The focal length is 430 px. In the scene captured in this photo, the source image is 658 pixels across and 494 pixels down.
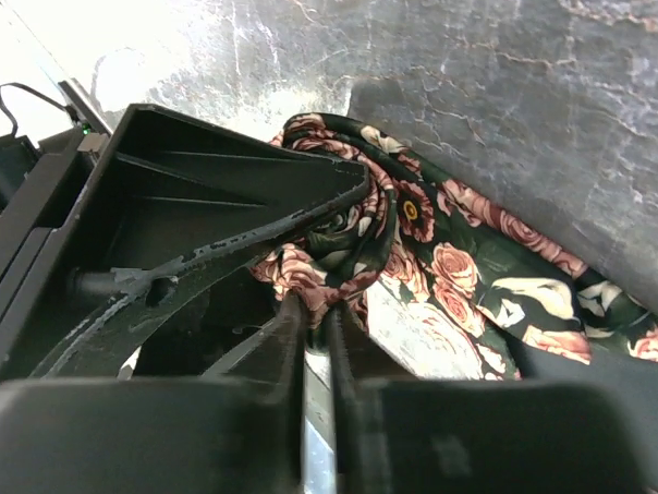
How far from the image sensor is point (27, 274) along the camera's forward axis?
3.67 inches

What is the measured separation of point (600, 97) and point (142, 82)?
309 mm

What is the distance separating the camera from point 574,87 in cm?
9.3

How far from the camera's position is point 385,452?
31 millimetres

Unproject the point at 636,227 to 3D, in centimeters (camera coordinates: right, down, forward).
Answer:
(7.2, -0.5, 9.8)

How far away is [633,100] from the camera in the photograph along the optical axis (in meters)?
0.086

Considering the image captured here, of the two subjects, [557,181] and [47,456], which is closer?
[47,456]

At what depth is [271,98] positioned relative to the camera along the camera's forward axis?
0.188 metres

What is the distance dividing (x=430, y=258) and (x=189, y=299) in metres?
0.080

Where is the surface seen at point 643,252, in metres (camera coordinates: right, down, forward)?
(0.074, 0.001, 0.100)

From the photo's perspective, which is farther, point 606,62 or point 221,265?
point 221,265

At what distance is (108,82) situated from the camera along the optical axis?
0.380 m

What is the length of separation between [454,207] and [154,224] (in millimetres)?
90

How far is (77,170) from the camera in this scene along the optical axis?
12.9cm

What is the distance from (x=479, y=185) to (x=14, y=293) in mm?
121

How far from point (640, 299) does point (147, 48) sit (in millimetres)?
289

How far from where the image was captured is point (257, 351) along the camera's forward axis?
9.2cm

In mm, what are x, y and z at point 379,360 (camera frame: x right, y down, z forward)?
(10, 23, 86)

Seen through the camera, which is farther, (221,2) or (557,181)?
(221,2)

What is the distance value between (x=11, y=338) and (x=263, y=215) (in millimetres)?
67

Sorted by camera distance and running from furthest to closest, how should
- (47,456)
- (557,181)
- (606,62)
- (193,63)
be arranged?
(193,63) → (557,181) → (606,62) → (47,456)

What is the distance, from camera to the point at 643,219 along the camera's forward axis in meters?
0.096

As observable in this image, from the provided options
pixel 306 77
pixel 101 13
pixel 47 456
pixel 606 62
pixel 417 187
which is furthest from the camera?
pixel 101 13
